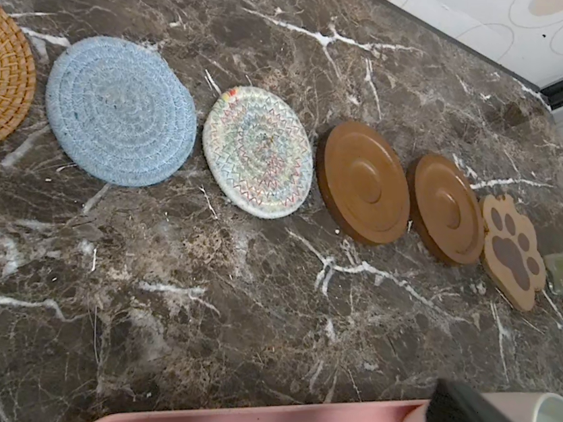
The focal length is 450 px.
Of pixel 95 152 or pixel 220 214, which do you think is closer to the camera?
pixel 95 152

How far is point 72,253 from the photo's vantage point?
0.841ft

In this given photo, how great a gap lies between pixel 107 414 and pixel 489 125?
57.5 centimetres

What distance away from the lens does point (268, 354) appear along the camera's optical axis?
0.330 meters

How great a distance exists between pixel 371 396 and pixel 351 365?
0.090 feet

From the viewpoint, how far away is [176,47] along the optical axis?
0.343 meters

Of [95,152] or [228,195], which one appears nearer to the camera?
[95,152]

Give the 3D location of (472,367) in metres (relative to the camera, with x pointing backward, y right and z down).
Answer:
(-0.475, 0.170, 0.131)

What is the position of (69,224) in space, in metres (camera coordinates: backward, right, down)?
(-0.258, -0.128, 0.008)

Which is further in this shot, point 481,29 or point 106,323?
point 481,29

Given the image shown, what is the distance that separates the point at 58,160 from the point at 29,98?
0.131ft

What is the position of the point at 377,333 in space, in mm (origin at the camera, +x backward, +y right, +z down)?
(-405, 74, 91)

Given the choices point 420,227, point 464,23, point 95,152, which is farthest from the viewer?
point 464,23

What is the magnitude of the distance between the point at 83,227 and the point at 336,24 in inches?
13.79

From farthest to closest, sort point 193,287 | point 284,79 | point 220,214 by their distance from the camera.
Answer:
point 284,79 → point 220,214 → point 193,287

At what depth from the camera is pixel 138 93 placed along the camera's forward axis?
0.990ft

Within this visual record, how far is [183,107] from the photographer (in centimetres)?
32.6

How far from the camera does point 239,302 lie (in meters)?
0.326

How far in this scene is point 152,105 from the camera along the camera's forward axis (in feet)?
1.012

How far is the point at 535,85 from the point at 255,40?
2.036 feet

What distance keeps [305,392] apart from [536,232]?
428 mm

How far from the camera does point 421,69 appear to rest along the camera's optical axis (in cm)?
57.6

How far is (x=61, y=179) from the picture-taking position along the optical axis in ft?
0.856
